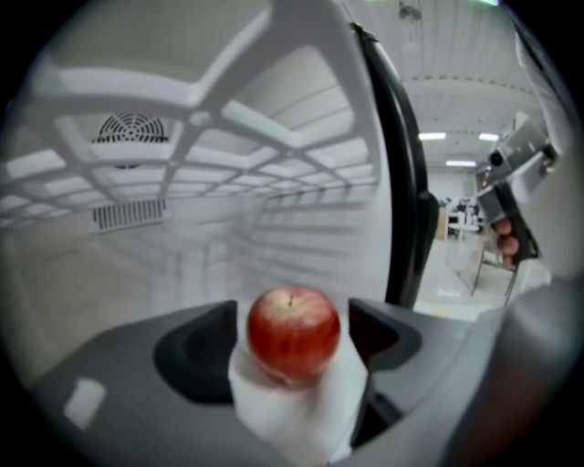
**Depth of the point at x=286, y=209 from the viewer? Use a full sentence.**
The point at x=286, y=209 appears at a camera distance of 18.2 cm.

**Which one is deeper in the image, the point at x=203, y=289 or the point at x=366, y=201? Use a full sentence.**
Of the point at x=366, y=201 and the point at x=203, y=289, the one with the larger depth is the point at x=203, y=289.

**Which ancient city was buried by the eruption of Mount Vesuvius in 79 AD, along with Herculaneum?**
Pompeii

**does the point at x=209, y=256 exceed 40 cm in distance from the camera**
no

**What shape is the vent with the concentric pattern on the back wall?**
The visible part of that vent looks rounded, like a circle or dome.

**distance camera the red apple located at x=293, y=329
Use a full sentence.**
The camera's distance to the red apple located at x=293, y=329 comes out to 7.7 cm.

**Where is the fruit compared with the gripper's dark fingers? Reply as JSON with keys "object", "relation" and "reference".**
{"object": "fruit", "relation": "between", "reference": "gripper's dark fingers"}

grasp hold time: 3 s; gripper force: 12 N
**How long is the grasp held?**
The grasp is held for 3 seconds.

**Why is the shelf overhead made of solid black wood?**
It isn't; it's a white open grid.

